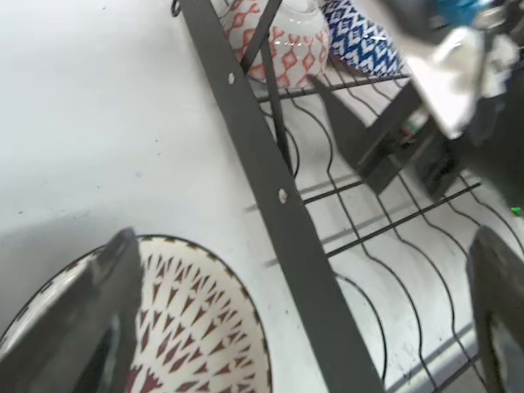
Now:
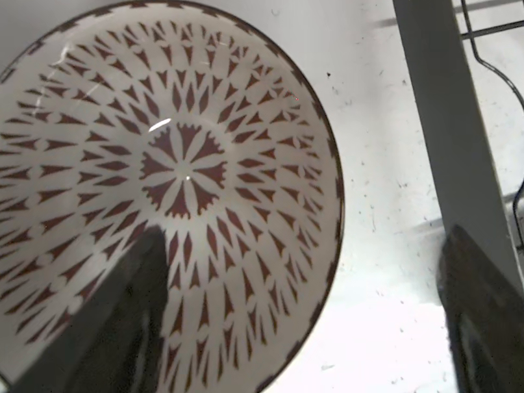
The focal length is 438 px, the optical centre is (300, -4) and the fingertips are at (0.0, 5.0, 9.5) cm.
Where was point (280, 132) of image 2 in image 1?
[217, 363]
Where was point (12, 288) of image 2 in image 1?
out of view
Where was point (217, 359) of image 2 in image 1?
out of view
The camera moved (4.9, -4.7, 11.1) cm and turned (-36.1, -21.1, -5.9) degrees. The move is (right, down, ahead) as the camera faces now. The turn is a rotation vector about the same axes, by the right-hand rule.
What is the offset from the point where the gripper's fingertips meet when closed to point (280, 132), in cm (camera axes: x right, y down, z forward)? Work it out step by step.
In image 1: (217, 363)
Lens distortion: small, but non-square pixels can throw off triangulation
Estimated depth ≈ 16.1 cm
Right of the camera ≈ -0.8 cm
Down from the camera ≈ 4.7 cm
Offset = (right, down, depth) - fingertips = (-0.8, 4.7, 16.1) - (0.0, 5.0, 9.5) = (-0.8, -0.3, 6.6) cm
Between the fingers? no
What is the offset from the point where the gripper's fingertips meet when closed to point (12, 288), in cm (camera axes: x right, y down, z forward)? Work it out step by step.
In image 1: out of view, so can't triangulate
Estimated depth ≈ 13.6 cm
Right of the camera ≈ -9.0 cm
Down from the camera ≈ 8.5 cm
Offset = (right, down, depth) - fingertips = (-9.0, 8.5, 13.6) - (0.0, 5.0, 9.5) = (-9.0, 3.5, 4.1) cm
Between the fingers? no
